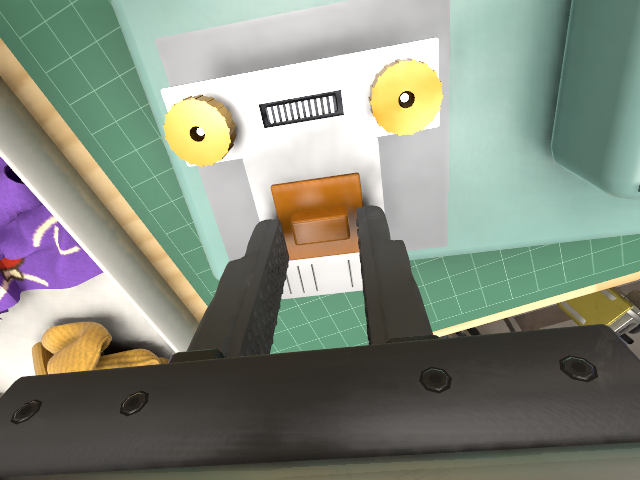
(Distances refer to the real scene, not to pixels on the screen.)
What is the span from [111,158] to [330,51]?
0.540 feet

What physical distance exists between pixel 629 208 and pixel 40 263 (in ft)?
1.309

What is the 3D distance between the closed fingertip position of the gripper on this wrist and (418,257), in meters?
0.098

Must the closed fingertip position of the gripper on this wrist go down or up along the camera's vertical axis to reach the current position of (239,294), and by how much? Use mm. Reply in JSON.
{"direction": "down", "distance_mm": 18}

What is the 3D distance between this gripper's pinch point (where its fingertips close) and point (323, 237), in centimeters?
0.2

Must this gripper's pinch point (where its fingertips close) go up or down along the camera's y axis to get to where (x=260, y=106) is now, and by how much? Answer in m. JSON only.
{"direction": "up", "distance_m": 0.050}

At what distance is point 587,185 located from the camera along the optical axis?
0.200 m

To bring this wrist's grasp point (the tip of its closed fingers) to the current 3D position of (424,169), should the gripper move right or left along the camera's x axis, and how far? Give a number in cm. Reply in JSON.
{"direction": "right", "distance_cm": 5.6}

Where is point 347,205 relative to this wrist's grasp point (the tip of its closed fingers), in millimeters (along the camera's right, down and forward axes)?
(11, -12, 4)

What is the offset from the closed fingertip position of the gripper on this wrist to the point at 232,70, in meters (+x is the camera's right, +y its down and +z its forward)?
(-0.043, -0.080, 0.025)

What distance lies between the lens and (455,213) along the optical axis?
21.1 centimetres

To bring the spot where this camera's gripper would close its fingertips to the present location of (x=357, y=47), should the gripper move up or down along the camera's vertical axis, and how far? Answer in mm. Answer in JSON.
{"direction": "up", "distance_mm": 87}

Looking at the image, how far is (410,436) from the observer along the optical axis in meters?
0.050

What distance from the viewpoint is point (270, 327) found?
0.115 m

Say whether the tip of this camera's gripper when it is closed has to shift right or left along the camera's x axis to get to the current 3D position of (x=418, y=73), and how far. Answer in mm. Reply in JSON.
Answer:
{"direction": "right", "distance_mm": 32}

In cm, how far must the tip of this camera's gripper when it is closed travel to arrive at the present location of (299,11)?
10.1

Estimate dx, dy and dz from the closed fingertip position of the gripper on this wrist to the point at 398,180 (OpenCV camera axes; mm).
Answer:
(43, -30, 50)

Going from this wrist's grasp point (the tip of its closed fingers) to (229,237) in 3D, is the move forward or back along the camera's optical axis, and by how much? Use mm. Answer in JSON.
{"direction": "forward", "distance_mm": 72}

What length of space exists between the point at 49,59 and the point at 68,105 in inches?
1.02

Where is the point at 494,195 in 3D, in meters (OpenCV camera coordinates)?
(0.098, -0.025, 0.205)
